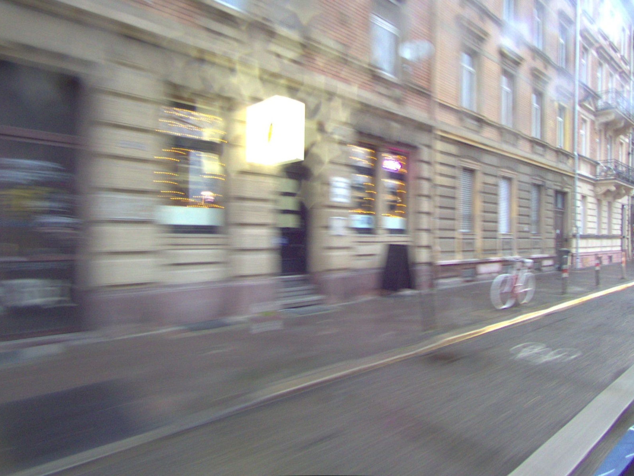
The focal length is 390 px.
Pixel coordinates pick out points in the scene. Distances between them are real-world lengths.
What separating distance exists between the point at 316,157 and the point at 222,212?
2411 mm

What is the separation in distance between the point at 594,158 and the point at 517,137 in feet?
27.3

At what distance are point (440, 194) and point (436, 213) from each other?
0.66 meters

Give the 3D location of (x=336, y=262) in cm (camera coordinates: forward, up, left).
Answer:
(826, -50, -41)

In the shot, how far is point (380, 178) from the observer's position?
31.2 ft

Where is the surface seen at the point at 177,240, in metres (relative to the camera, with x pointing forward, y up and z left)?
(6.34, -0.03, 2.23)

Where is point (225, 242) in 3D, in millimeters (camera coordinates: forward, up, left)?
(6874, -70, 1581)

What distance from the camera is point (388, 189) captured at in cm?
997

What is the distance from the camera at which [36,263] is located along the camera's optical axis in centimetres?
536

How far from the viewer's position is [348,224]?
27.8 feet

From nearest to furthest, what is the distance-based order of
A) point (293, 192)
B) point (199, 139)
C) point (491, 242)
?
1. point (199, 139)
2. point (293, 192)
3. point (491, 242)

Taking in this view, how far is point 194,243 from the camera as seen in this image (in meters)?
6.54

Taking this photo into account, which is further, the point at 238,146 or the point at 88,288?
the point at 238,146

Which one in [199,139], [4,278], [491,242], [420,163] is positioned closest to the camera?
[4,278]

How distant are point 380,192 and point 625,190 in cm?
1804

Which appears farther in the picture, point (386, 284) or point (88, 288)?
point (386, 284)

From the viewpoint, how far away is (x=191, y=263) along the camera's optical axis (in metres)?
6.53

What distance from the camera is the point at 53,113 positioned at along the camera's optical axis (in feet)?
17.8

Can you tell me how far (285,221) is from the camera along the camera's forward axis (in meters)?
8.37

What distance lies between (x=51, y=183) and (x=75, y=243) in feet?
2.79

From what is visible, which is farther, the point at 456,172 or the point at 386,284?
the point at 456,172

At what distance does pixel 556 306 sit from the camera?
8.63 metres

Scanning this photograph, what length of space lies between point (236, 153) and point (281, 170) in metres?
1.51
